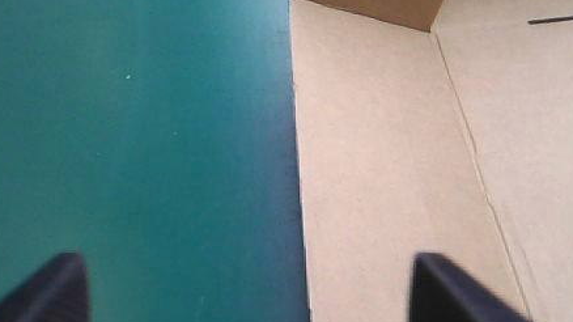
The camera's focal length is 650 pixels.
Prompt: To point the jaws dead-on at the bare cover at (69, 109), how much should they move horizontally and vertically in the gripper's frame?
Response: 11.3 cm left, 6.2 cm down

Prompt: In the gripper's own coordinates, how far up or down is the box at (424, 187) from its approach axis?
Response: 6.7 cm down

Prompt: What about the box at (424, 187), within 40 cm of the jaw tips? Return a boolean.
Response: true

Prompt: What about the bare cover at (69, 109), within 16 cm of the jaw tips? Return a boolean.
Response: false

